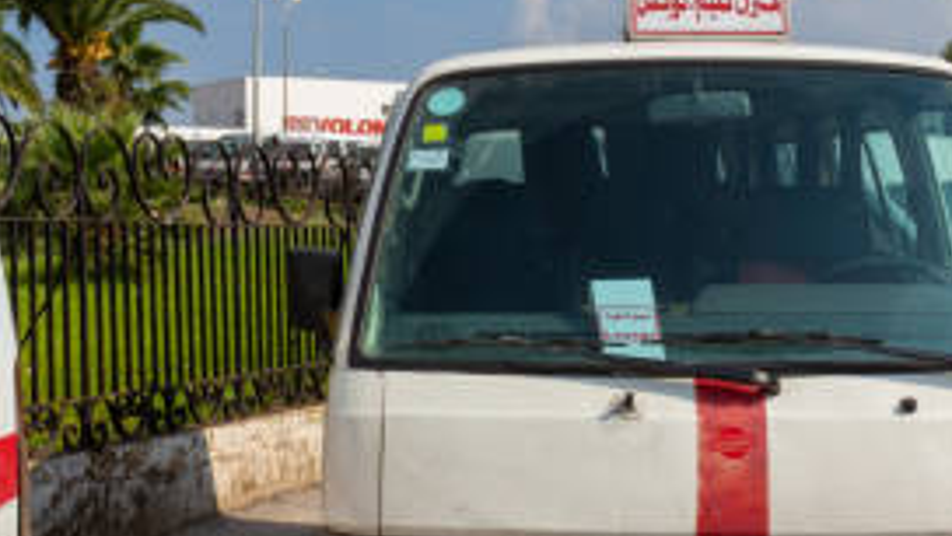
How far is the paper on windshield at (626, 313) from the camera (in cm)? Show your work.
Edge pixels: (626, 278), (626, 356)
Physical size: about 19.0 cm
Size in pixels = 356 - 278 = 78 px
Focal length: about 1880 px
Distance from the camera = focal length * physical size / size in pixels = 1880 * 19.0 / 78 = 457.9 cm
